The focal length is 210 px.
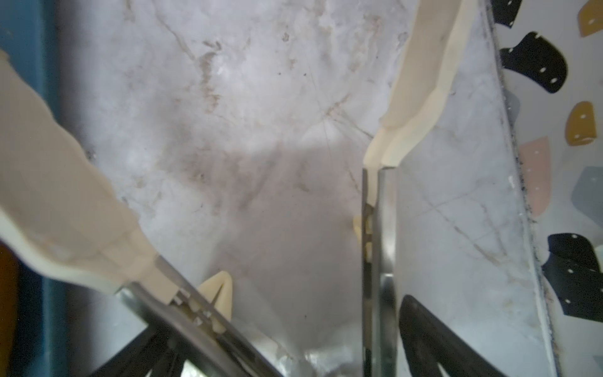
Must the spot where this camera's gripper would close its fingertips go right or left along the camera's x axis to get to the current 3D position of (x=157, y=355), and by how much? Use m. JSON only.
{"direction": "left", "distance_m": 0.042}

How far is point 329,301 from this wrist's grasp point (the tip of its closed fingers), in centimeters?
2.3

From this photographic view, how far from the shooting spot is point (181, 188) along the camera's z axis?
106 mm

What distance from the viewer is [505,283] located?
0.117 meters

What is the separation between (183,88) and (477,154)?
0.166 metres

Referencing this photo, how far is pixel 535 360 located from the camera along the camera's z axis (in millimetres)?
116

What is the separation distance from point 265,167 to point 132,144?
6.7 centimetres

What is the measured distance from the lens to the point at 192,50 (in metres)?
0.111

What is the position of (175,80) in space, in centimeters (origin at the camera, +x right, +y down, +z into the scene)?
(-6.3, -5.2, 10.9)

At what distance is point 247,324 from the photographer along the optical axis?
0.341 feet

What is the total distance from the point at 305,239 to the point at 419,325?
56mm

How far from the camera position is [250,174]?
109 mm

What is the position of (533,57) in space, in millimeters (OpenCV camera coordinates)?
(180, -92, 161)

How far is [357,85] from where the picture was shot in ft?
0.386

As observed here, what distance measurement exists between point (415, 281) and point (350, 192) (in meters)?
0.056

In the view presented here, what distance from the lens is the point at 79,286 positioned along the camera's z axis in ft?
0.321

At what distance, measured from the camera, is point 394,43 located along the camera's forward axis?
122 mm

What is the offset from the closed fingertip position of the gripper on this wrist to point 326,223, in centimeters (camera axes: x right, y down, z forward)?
(1.6, -3.3, 1.6)

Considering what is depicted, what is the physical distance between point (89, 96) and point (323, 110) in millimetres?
118

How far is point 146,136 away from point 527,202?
27.7 cm

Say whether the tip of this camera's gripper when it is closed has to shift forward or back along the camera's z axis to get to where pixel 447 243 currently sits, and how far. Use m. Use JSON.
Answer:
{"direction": "forward", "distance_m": 0.022}

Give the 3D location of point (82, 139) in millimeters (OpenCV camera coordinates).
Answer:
(-105, -22, 103)
